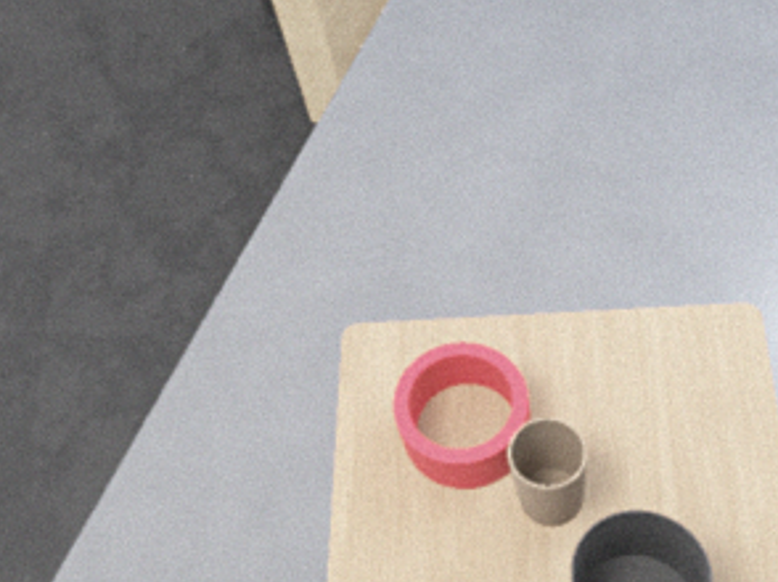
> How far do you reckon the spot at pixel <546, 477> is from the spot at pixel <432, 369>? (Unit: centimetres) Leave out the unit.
11.4
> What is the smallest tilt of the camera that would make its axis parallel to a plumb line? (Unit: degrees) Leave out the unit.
33
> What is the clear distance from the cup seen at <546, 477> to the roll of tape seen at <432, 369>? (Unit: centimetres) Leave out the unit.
0.9
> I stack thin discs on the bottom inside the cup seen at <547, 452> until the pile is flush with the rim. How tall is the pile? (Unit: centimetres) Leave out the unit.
7.7
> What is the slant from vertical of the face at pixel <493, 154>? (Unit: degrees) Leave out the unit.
90
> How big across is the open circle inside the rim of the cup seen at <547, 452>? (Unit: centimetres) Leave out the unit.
4.8
